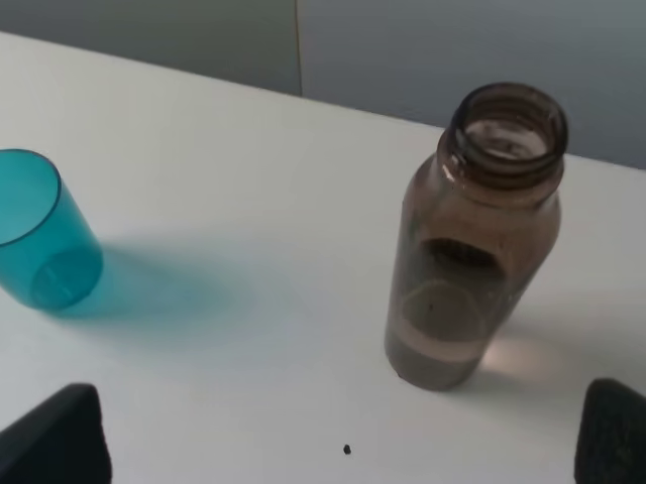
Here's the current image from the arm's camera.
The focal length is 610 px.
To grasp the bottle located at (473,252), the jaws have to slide right.
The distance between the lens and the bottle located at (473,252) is 249 mm.
